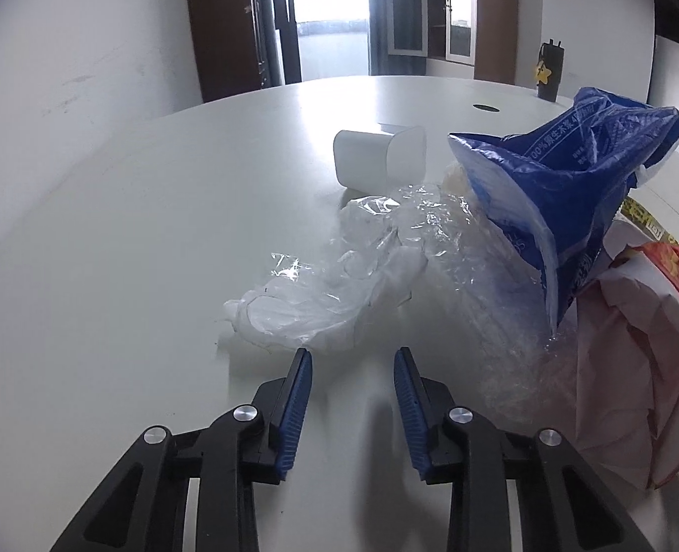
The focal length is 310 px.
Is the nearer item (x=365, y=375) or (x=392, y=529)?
(x=392, y=529)

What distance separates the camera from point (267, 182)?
293 mm

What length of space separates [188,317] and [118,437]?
0.087 meters

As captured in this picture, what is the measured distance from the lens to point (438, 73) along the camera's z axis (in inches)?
86.08

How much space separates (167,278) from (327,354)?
13.9 centimetres

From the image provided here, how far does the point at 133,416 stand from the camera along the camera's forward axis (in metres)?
0.124

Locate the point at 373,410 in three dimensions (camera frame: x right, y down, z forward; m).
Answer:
(0.015, 0.060, 0.126)

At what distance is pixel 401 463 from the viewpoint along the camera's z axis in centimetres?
10.7

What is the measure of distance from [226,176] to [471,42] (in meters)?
2.294

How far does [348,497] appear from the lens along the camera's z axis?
0.098 meters

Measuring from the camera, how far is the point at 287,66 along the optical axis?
259.5cm

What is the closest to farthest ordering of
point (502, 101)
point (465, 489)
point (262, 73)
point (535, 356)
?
point (465, 489), point (535, 356), point (502, 101), point (262, 73)

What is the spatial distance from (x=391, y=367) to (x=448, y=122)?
43.4 cm

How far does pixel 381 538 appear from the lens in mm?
84

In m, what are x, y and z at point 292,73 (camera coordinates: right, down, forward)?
(-0.516, -2.123, 2.661)

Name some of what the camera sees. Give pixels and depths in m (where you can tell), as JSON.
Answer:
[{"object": "clear plastic wrap", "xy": [327, 298]}, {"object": "big blue bag", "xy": [561, 194], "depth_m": 0.078}, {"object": "white plastic cup", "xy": [377, 164], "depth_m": 0.230}, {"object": "white table", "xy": [99, 264], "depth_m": 0.228}]

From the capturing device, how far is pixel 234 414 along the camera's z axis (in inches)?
2.97

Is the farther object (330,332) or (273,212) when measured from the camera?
(273,212)
